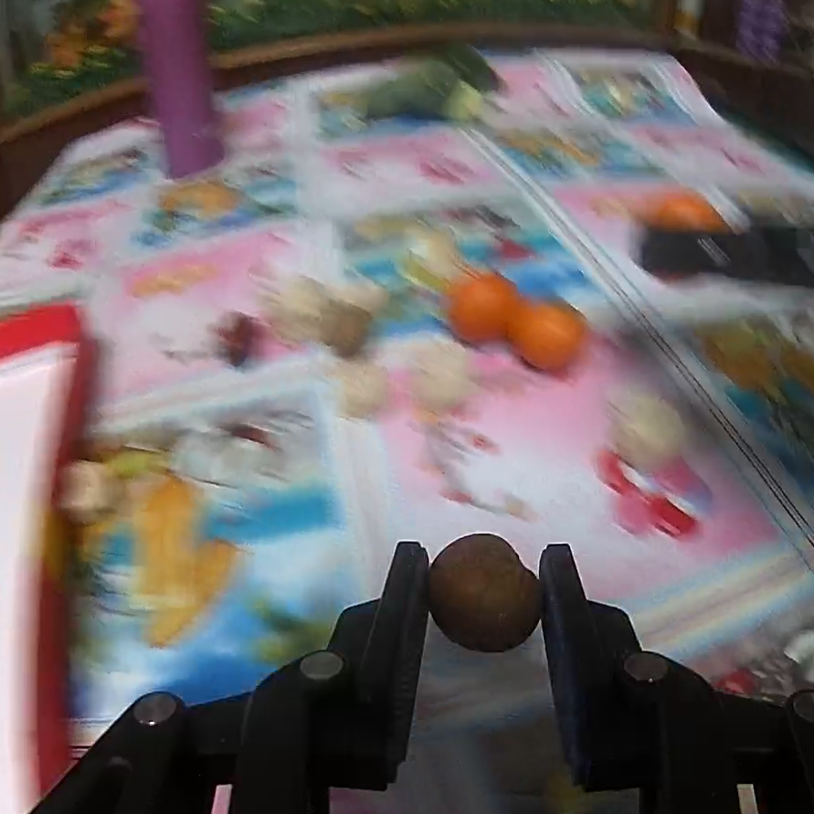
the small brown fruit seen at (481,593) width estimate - 2 centimeters
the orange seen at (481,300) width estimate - 3 centimeters
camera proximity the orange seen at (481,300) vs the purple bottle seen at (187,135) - the orange
